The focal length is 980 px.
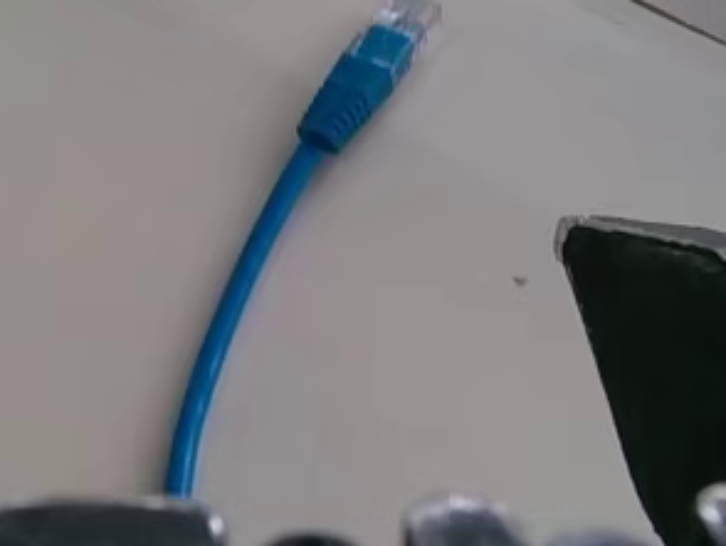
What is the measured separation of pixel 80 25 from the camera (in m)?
0.210

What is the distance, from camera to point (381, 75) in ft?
0.668

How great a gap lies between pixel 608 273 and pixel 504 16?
0.136 m

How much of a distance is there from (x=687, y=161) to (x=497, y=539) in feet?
0.552

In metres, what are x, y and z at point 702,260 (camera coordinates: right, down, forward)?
(0.027, -0.001, 0.083)

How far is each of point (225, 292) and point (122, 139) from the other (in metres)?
0.043

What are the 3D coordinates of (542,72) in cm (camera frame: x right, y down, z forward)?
(3.8, -4.3, 21.5)

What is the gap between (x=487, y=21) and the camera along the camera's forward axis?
220mm

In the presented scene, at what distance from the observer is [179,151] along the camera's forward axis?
19.9cm

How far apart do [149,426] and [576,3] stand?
0.133 meters

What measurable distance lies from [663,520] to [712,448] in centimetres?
1.2

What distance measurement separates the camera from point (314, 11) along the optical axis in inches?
8.58

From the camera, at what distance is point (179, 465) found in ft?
0.550

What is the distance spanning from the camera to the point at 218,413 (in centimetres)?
17.5

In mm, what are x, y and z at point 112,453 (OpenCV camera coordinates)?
(-44, 32, 170)

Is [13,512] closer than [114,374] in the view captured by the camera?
Yes

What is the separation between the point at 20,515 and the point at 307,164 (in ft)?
0.497

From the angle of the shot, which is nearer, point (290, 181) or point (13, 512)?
point (13, 512)

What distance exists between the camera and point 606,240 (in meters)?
0.098

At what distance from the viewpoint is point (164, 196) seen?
194mm
